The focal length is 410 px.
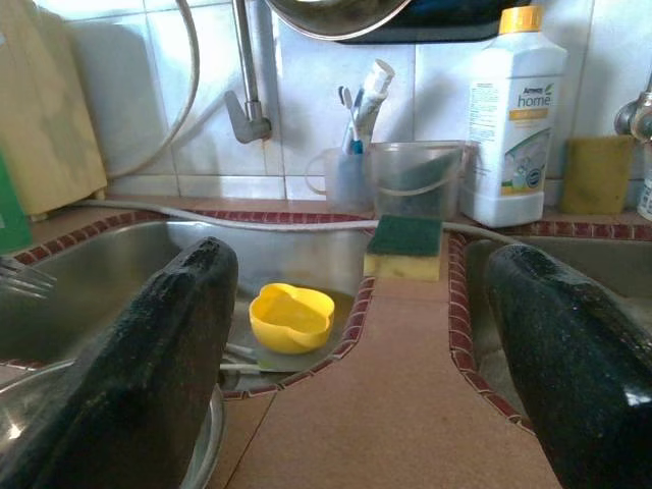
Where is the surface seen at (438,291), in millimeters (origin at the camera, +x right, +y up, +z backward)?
(96, -45, -356)

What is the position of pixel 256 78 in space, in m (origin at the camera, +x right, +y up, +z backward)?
(-0.101, 0.225, -0.573)

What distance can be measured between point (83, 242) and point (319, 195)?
0.341 m

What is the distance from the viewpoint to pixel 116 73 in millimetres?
653

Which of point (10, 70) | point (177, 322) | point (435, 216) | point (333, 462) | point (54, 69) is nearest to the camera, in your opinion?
point (177, 322)

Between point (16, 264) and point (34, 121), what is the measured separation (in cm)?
20.9

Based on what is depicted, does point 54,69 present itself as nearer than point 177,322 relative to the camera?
No

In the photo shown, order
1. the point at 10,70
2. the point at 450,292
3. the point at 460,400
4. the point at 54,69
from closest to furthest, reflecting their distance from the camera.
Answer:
the point at 460,400 < the point at 450,292 < the point at 10,70 < the point at 54,69

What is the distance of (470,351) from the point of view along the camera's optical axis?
11.13 inches

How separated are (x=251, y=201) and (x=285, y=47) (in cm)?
23.4

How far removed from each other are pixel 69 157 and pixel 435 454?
651 millimetres

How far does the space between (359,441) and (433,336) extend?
0.357 feet

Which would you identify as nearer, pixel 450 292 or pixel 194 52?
pixel 450 292

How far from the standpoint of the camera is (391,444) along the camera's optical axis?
211mm

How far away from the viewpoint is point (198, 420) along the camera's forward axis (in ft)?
0.244

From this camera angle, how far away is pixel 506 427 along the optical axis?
8.55 inches

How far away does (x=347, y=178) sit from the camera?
0.549 meters

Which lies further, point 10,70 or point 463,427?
point 10,70

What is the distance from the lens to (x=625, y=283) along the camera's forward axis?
0.476m

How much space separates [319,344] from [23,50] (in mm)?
549

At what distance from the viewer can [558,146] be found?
517 millimetres

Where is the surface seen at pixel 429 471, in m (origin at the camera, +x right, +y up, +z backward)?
(0.049, -0.111, -0.196)

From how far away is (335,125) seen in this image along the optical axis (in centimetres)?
59.3
